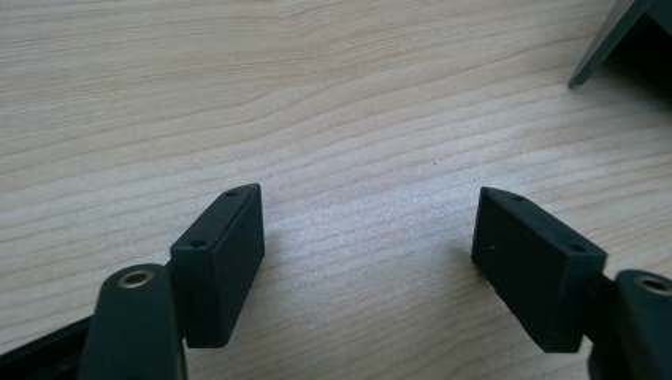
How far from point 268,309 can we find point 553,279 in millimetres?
73

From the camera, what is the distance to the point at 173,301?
0.188 ft

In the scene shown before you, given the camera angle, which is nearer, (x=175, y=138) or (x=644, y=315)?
(x=644, y=315)

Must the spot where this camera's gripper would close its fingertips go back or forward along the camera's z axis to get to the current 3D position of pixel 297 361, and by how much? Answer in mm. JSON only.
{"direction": "back", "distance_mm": 19}

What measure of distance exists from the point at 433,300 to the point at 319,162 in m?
0.060

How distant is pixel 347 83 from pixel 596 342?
0.119 meters

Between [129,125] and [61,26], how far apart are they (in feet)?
0.251

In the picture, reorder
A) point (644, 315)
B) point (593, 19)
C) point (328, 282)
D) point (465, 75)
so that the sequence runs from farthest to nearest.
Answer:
point (593, 19)
point (465, 75)
point (328, 282)
point (644, 315)

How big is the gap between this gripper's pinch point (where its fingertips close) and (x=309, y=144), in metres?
0.035

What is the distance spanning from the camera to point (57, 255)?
0.107 metres

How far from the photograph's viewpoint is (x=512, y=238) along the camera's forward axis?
0.078 meters

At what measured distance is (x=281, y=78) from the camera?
14.6 cm

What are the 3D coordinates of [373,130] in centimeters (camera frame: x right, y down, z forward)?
(1.4, -2.3, 13.3)

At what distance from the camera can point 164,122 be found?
0.435 feet

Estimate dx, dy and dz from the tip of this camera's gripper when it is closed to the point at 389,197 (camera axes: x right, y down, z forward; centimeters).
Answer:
(0.9, -0.5, 0.6)

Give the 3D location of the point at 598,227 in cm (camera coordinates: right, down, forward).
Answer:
(8.9, 1.3, 11.6)

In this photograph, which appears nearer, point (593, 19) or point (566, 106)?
point (566, 106)

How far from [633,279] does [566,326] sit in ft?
0.048

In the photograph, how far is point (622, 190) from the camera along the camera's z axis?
12.3 centimetres

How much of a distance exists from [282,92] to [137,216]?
0.235ft

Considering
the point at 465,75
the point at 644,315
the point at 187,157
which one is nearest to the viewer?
the point at 644,315

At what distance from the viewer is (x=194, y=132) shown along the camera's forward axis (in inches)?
5.15

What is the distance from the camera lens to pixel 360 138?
0.430 ft

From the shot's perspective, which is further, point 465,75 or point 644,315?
point 465,75

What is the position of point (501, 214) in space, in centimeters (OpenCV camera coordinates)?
(4.0, 0.6, 8.2)

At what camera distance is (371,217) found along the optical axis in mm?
116

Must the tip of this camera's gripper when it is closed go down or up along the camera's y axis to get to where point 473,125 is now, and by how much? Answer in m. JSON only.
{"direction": "up", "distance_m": 0.033}
